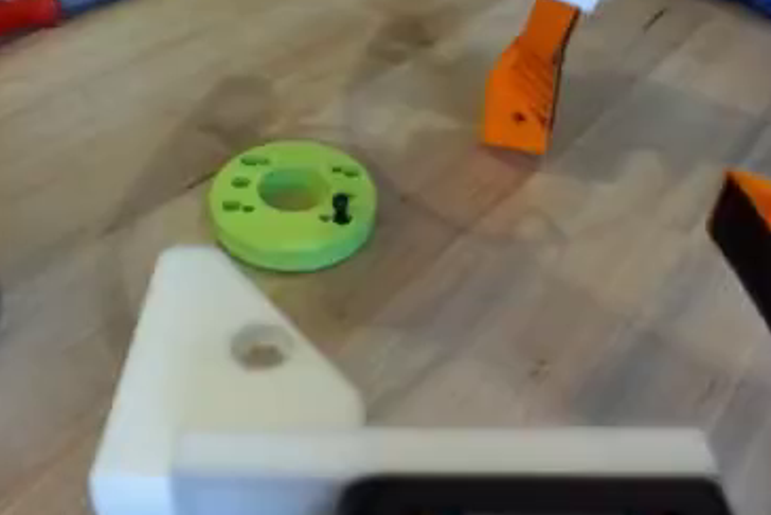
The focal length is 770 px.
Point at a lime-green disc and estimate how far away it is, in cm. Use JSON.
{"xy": [293, 189], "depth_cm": 43.0}
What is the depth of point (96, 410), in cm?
32.2
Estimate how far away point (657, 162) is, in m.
0.480
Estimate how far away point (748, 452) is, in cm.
32.3
